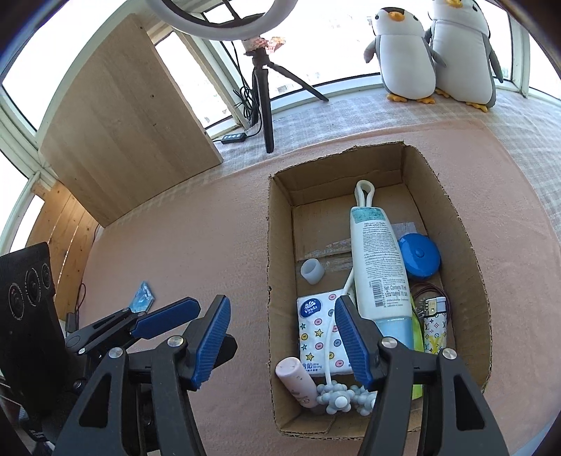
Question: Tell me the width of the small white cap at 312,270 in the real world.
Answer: Around 2.2cm.

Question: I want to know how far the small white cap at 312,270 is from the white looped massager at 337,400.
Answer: Around 12.0cm.

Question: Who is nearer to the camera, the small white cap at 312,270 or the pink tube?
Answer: The pink tube.

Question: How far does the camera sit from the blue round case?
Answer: Around 17.6cm.

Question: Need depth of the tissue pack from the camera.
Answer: Around 16.9cm.

